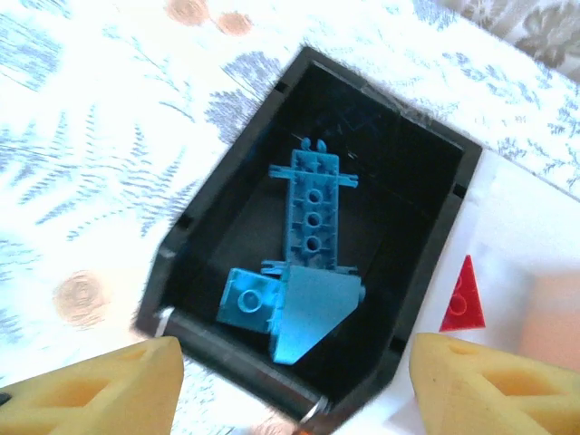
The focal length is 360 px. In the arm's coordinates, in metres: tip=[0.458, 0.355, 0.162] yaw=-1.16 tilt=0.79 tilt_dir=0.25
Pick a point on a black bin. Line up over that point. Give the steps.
Black bin: at (413, 165)
Going straight down, the gripper lands at: (265, 348)
Offset right in the picture ≈ 0.095 m
Offset up in the picture ≈ 0.109 m
Picture right, in the arm's axes = (cos(yaw), sin(yaw)) = (cos(-1.16), sin(-1.16)) = (0.399, -0.917)
Picture up, in the arm's axes = (-sin(yaw), cos(yaw)) = (0.917, 0.399)
Move = offset right × picture right + offset up × picture up = 0.095 × (0.399, -0.917) + 0.109 × (0.917, 0.399) = (0.138, -0.044) m
Goal = tip + move = (0.458, 0.355) + (0.138, -0.044) = (0.596, 0.311) m
Distance to move = √(0.138² + (-0.044)²) = 0.145 m
Lined up before moving (within 0.02 m)? 0.145 ≥ 0.02, so no
